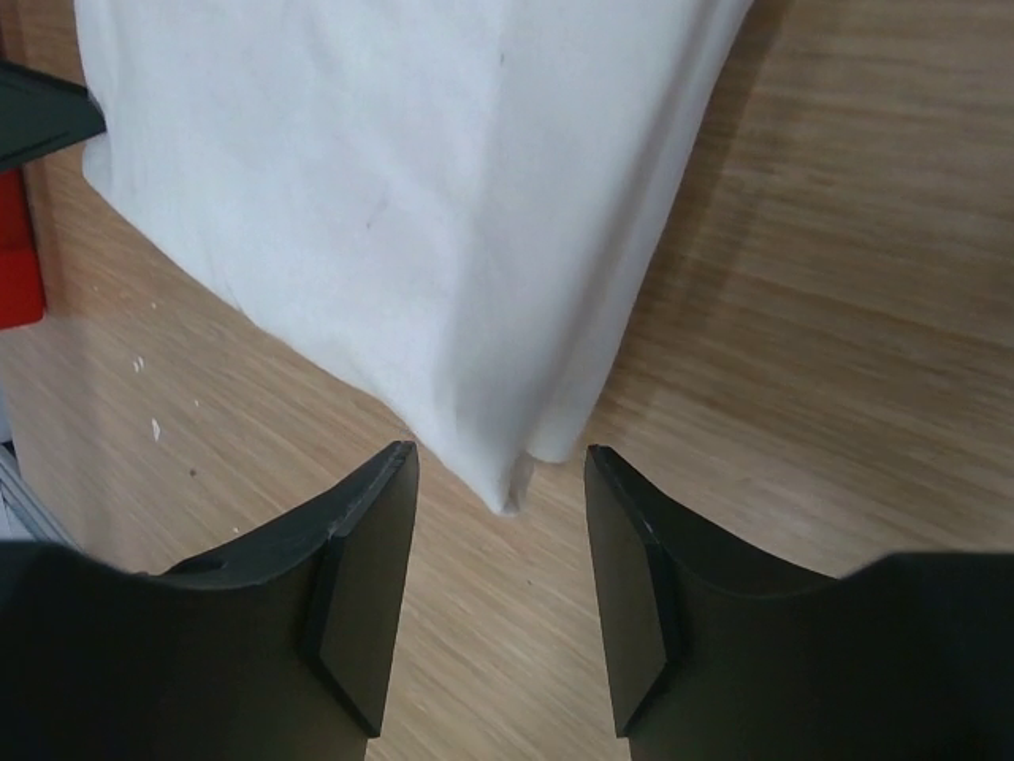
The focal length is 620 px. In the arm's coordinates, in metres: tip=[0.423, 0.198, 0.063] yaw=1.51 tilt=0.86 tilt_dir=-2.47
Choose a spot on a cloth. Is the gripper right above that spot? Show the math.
Cloth: pixel (423, 189)
Spot straight below the gripper: (559, 425)
Gap right in the picture ≈ -0.038 m
Gap up in the picture ≈ 0.062 m
Picture right, in the arm's axes = (cos(yaw), sin(yaw)) = (cos(1.51), sin(1.51)) = (0.061, 0.998)
Picture up, in the arm's axes = (-sin(yaw), cos(yaw)) = (-0.998, 0.061)
Move = gap right * picture right + gap up * picture up = -0.038 * (0.061, 0.998) + 0.062 * (-0.998, 0.061) = (-0.064, -0.034) m
Goal = tip + move = (0.423, 0.198) + (-0.064, -0.034) = (0.359, 0.164) m
Distance to move = sqrt((-0.064)^2 + (-0.034)^2) = 0.072 m
Lined up (within 0.02 m)? 0.072 >= 0.02, so no
